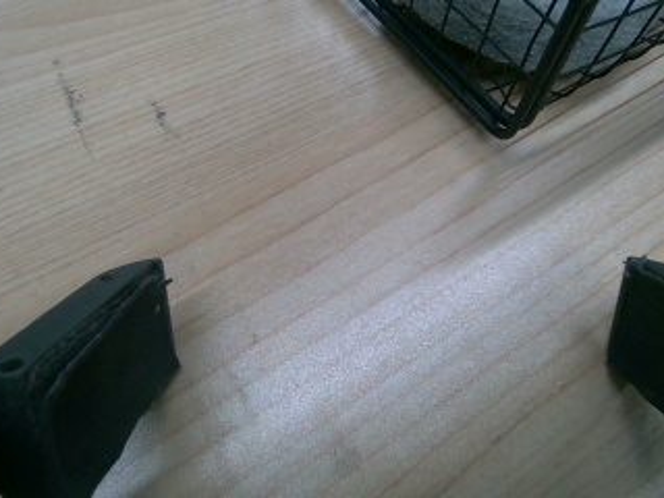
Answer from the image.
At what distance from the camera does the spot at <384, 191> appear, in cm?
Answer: 11.7 centimetres
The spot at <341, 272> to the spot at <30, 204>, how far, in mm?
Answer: 84 millimetres
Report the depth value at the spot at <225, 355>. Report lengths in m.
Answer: 0.099 metres
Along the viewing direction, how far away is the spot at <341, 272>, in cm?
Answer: 10.7 centimetres
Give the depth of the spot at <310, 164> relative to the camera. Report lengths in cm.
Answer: 12.1 centimetres
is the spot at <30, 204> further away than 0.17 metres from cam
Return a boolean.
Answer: false
